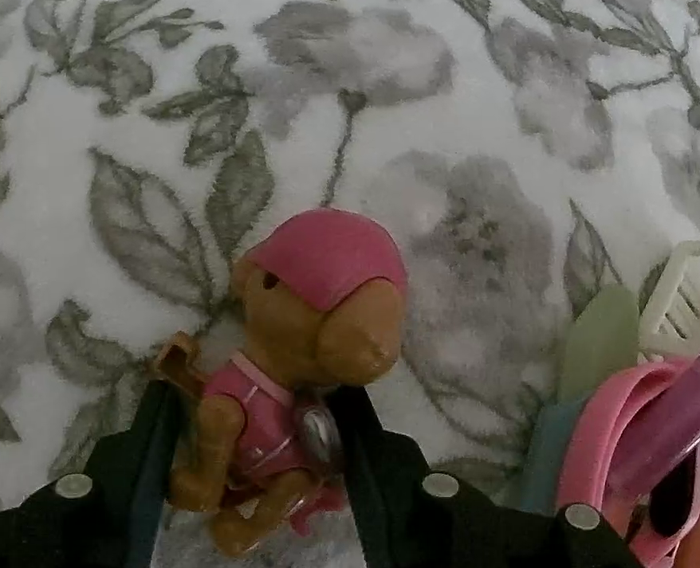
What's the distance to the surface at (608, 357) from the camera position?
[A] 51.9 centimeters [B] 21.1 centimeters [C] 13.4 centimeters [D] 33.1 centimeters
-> [C]
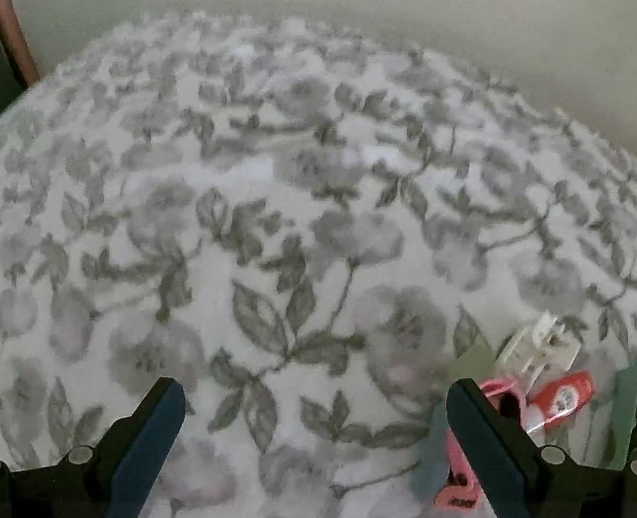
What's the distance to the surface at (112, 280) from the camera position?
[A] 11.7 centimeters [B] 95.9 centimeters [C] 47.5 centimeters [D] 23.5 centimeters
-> [D]
